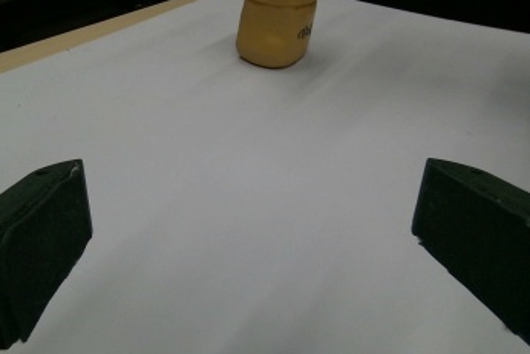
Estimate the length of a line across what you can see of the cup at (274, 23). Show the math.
Physical size: about 6.9 cm
Edges: (241, 17), (310, 30)
Size in the image = sqrt((310 - 241)^2 + (30 - 17)^2) = 70 px
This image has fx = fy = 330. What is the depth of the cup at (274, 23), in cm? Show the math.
Distance from the camera = focal length * physical size / size in the image = 330 * 6.9 / 70 = 32.5 cm
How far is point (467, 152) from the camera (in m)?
0.248
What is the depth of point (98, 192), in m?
0.206
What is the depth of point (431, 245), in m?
0.087
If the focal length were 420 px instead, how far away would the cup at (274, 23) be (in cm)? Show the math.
Distance from the camera = focal length * physical size / size in the image = 420 * 6.9 / 70 = 41.4 cm
